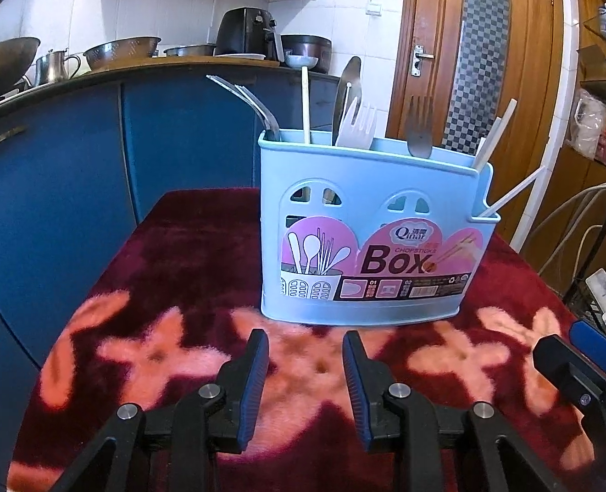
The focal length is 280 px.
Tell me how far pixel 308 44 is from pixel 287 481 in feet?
4.858

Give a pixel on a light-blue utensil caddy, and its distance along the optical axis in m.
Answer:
(375, 236), 0.180 m

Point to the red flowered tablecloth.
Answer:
[173, 245]

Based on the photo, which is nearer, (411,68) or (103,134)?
(103,134)

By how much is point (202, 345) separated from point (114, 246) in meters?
0.478

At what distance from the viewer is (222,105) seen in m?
0.687

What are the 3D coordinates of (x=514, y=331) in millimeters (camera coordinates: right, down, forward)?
(216, 82, 218)

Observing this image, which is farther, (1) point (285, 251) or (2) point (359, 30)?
(2) point (359, 30)

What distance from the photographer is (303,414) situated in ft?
0.489

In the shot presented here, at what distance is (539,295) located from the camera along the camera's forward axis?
0.891 ft

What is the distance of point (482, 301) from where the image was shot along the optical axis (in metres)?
0.258

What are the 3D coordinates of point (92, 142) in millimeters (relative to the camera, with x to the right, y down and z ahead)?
(-391, -201, 392)

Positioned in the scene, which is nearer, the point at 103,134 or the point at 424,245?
the point at 424,245

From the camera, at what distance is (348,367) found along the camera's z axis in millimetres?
101

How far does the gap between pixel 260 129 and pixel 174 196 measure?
0.565 m

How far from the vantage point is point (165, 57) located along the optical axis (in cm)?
44.9

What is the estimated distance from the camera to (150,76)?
1.472 ft

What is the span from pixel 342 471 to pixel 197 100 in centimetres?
74.3

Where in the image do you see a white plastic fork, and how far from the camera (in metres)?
(358, 121), 0.191 metres

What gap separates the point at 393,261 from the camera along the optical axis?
19.3cm
